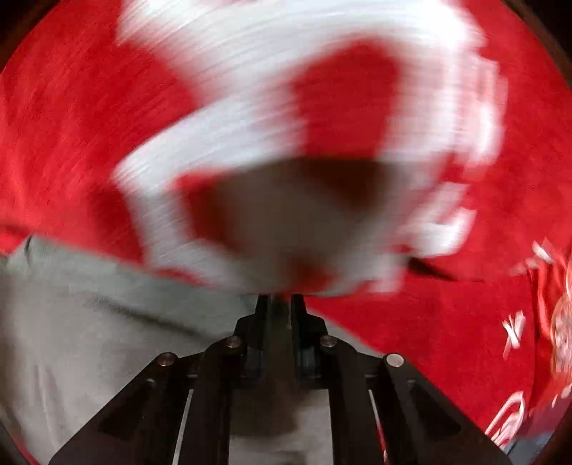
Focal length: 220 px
- viewer distance to the surface at (312, 417): 4.5 inches
- depth to the surface at (171, 341): 4.7 inches
- distance camera to the surface at (129, 298): 4.7 inches
- estimated depth of the surface at (141, 381): 2.1 inches
- the surface at (397, 305) depth estimate: 6.7 inches
